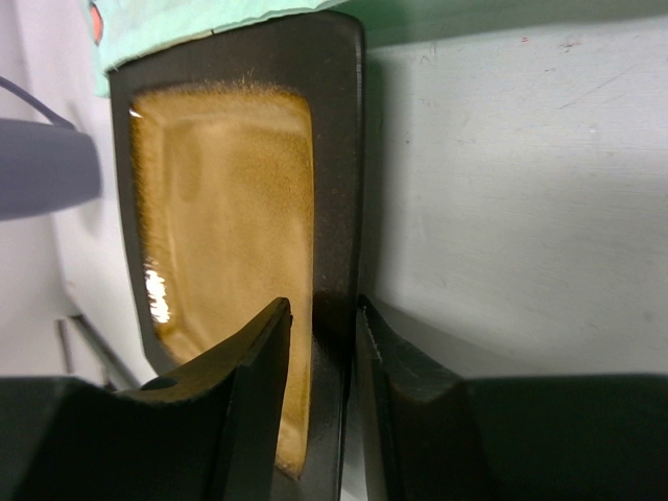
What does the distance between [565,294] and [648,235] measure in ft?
0.073

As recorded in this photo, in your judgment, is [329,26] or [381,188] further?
[381,188]

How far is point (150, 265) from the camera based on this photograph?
253mm

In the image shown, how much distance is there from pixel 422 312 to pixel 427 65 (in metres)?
0.073

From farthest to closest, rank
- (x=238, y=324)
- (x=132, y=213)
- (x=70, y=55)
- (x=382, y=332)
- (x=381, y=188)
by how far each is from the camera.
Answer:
(x=70, y=55) > (x=132, y=213) > (x=238, y=324) > (x=381, y=188) > (x=382, y=332)

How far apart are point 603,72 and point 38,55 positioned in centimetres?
55.2

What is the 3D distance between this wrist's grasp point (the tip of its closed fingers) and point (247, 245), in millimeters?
55

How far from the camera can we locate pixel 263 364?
0.094 metres

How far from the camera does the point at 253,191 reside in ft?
0.570

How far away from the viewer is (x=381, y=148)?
13.1 centimetres

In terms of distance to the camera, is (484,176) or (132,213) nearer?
(484,176)

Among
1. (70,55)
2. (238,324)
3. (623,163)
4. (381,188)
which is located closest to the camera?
(623,163)

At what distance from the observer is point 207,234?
212mm

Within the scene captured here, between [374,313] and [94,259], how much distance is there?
401 mm

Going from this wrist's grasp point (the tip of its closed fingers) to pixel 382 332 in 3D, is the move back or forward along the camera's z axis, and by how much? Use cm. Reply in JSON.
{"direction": "back", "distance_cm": 4.1}

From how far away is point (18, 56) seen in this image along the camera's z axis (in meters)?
0.509

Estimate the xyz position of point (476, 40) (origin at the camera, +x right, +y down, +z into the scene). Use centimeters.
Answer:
(3.5, -5.4, 10.3)

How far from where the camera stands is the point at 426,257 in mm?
127

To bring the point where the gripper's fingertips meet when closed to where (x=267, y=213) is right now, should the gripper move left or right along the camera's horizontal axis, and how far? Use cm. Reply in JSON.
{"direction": "left", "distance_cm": 2.3}

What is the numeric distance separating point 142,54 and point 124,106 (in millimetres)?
37

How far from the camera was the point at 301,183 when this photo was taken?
0.150m

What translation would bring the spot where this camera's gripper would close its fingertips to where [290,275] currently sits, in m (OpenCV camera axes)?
(-0.013, -0.011, 0.018)

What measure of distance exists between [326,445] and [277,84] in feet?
0.411

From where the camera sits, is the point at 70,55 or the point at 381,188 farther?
the point at 70,55

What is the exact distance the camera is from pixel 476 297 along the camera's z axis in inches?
4.60

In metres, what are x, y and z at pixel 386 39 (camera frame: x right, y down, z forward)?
(0.015, -0.064, 0.122)

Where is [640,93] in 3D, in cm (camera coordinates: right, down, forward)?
(6.1, -3.2, 8.2)
